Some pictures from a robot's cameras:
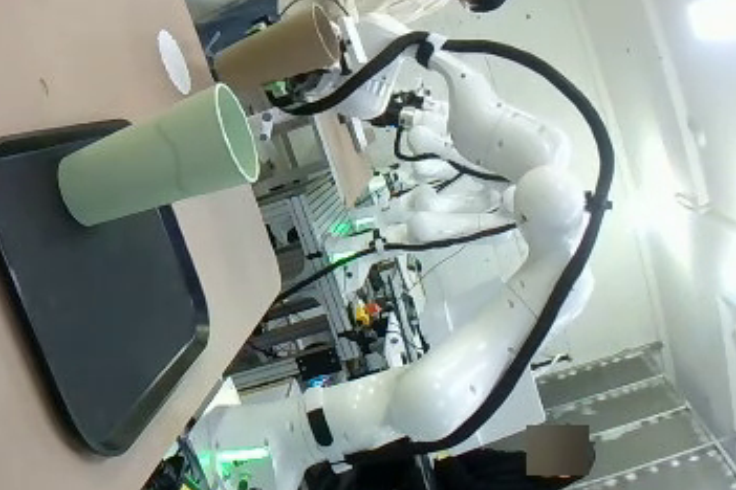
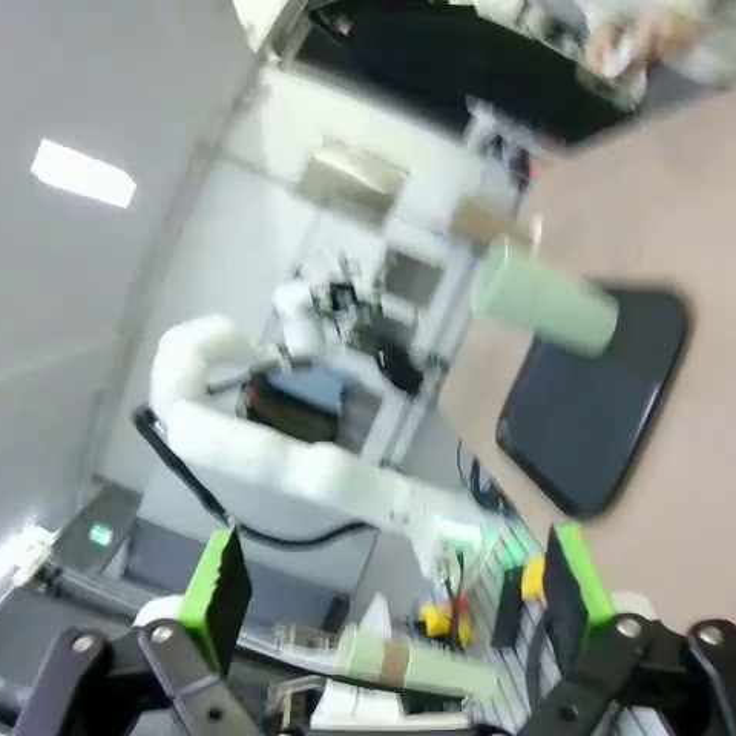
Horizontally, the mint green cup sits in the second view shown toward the right.
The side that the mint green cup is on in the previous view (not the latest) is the left.
